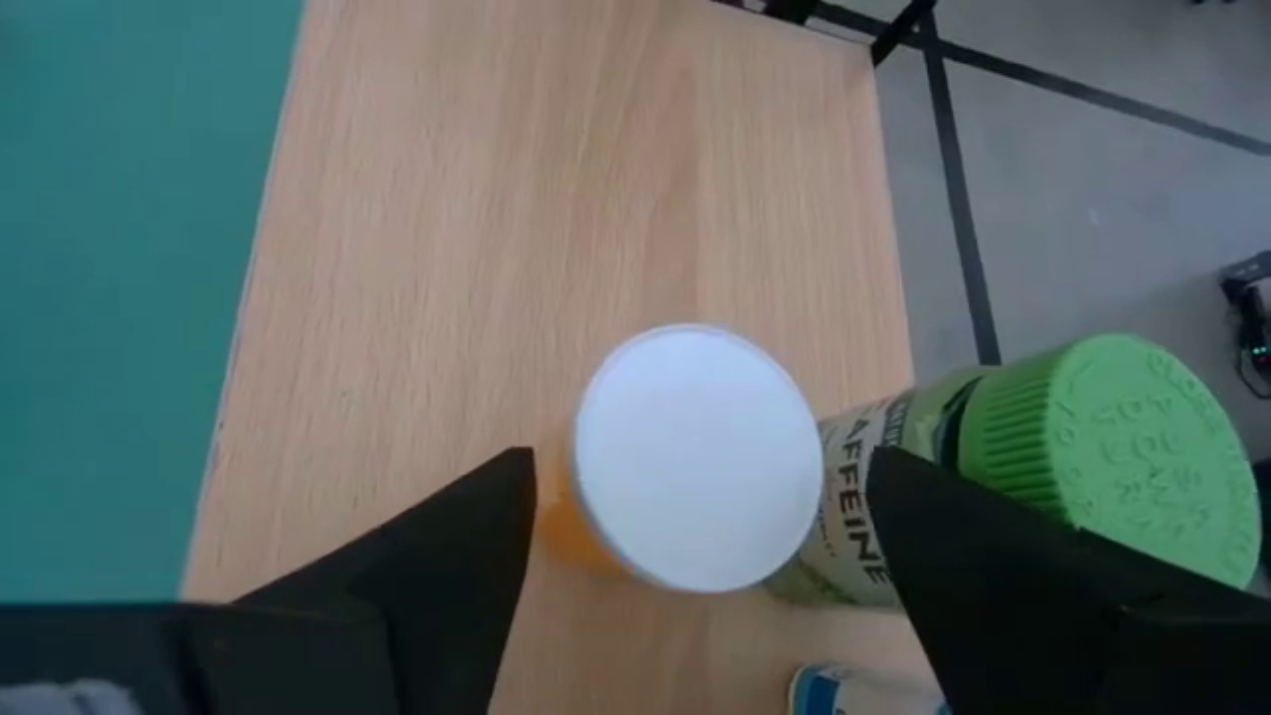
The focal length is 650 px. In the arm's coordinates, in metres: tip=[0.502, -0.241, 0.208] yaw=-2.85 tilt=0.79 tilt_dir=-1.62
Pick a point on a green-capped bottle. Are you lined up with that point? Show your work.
Green-capped bottle: at (1113, 447)
Going straight down, the gripper lands at: (599, 518)
Gap right in the image ≈ 0.051 m
Gap up in the image ≈ 0.000 m
Image right, in the arm's axes = (cos(yaw), sin(yaw)) = (cos(-2.85), sin(-2.85)) = (-0.958, -0.287)
Image up, in the arm's axes = (-sin(yaw), cos(yaw)) = (0.287, -0.958)
Move = gap right × image right + gap up × image up = 0.051 × (-0.958, -0.287) + 0.000 × (0.287, -0.958) = (-0.049, -0.015) m
Goal = tip + move = (0.502, -0.241) + (-0.049, -0.015) = (0.453, -0.256) m
Distance to move = √((-0.049)² + (-0.015)²) = 0.051 m
Lined up (within 0.02 m)? 0.051 ≥ 0.02, so no
